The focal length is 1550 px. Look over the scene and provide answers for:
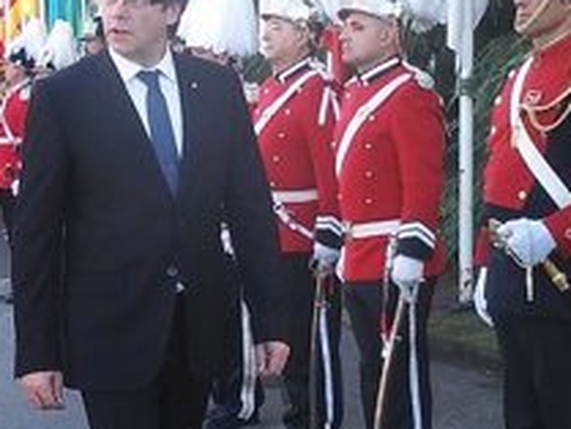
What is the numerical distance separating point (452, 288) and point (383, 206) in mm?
6965

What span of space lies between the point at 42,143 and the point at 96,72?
251 millimetres

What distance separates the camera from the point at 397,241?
19.0ft

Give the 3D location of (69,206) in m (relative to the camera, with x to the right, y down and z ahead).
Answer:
(-0.57, -0.02, 4.05)

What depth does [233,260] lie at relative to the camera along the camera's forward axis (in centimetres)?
465

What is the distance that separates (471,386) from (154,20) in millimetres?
5421

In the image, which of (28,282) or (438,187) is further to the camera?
(438,187)

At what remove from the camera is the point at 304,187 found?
23.8 feet

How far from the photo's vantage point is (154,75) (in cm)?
411

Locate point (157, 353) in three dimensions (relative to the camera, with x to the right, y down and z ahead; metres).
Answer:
(-0.33, 0.36, 3.98)

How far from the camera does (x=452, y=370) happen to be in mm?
9624

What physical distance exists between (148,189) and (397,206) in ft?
7.45

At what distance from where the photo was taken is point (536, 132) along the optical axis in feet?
16.6

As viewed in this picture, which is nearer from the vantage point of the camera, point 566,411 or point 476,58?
point 566,411

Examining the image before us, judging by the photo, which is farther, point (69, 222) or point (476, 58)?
point (476, 58)

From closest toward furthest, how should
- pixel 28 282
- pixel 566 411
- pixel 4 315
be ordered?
1. pixel 28 282
2. pixel 566 411
3. pixel 4 315

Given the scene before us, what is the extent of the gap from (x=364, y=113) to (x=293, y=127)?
45.0 inches

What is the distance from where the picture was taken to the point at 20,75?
14636mm

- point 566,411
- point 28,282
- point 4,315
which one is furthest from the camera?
point 4,315

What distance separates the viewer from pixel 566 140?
197 inches

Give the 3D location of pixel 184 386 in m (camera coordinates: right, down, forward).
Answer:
(-0.27, 0.46, 4.11)

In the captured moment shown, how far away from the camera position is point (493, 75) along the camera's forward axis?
11216 mm

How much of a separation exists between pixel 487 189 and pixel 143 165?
5.54 feet
